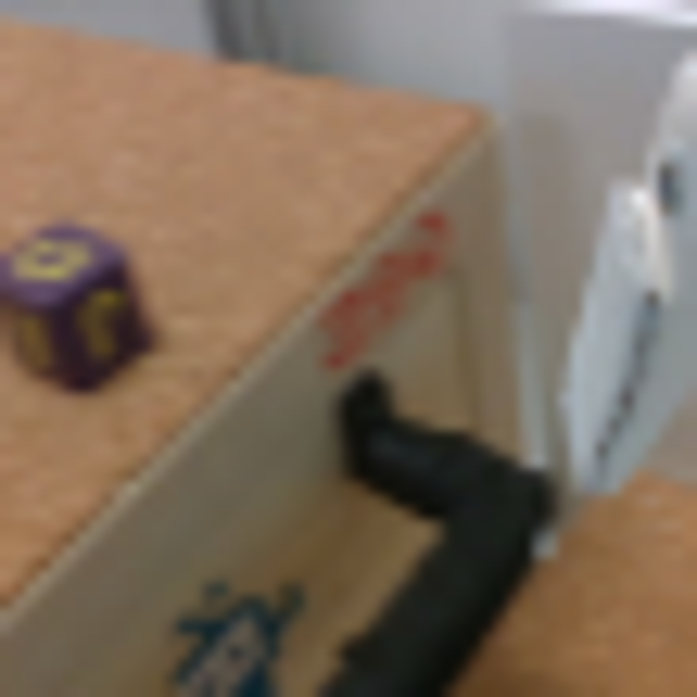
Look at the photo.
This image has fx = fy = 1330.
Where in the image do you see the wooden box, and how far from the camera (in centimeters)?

(221,551), 43.0 centimeters

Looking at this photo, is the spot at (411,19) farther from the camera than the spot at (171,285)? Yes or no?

yes

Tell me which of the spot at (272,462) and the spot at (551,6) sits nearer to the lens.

The spot at (272,462) is closer.

